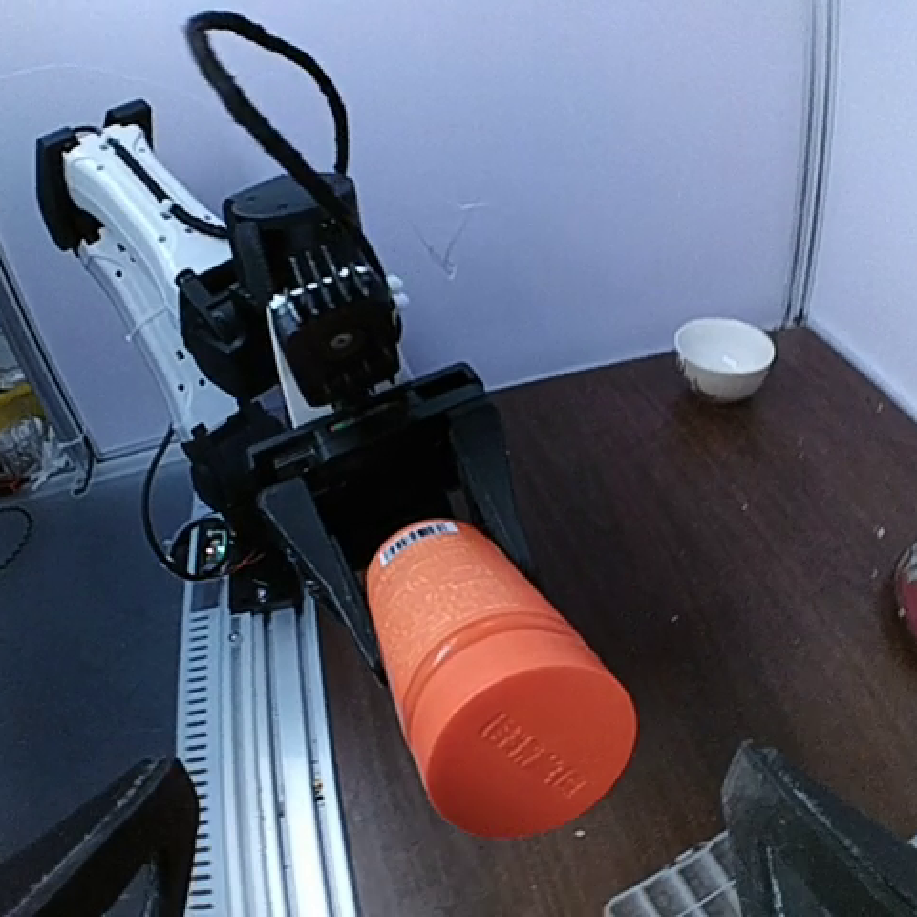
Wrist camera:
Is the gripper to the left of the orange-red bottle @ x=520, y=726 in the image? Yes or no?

Yes.

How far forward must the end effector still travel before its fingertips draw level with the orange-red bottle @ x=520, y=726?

34 millimeters forward.

